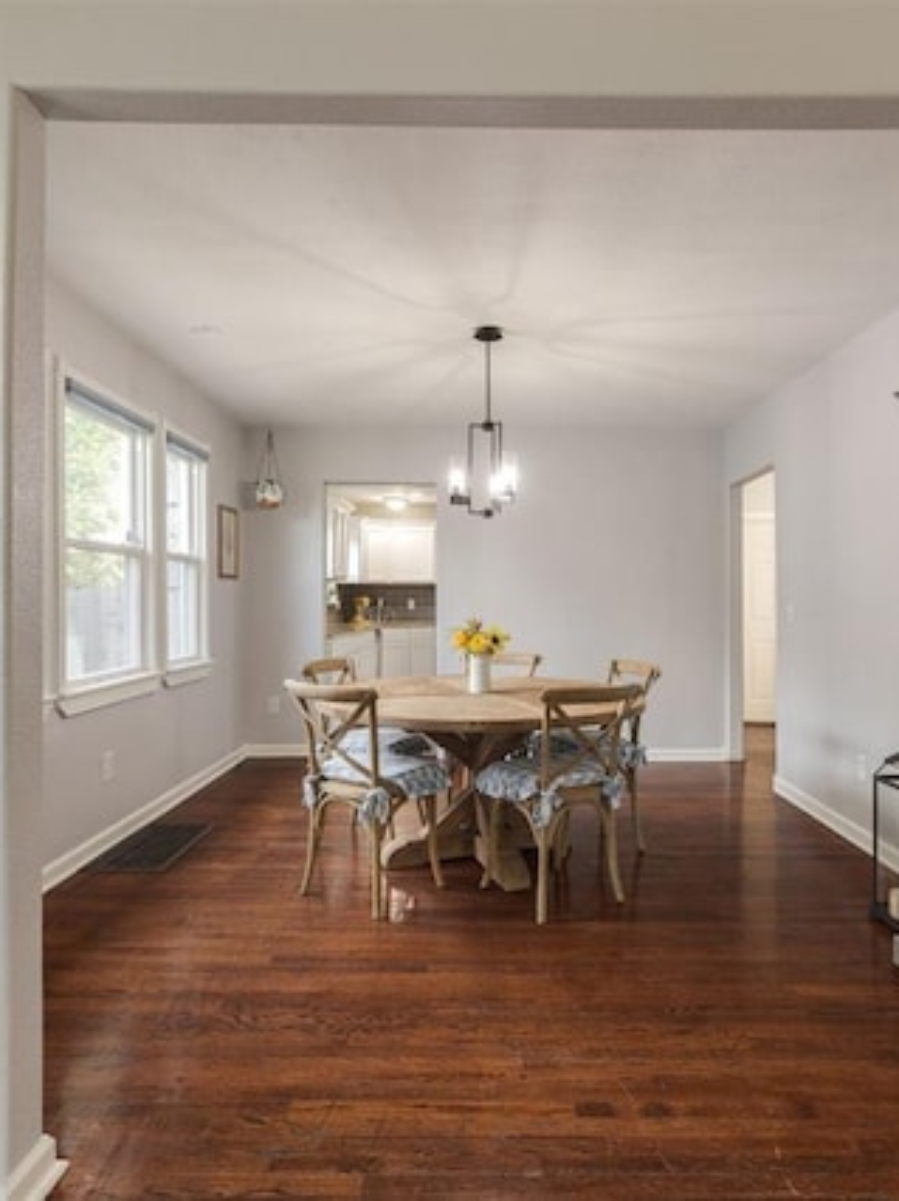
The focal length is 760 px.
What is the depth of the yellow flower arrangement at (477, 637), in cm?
354.3
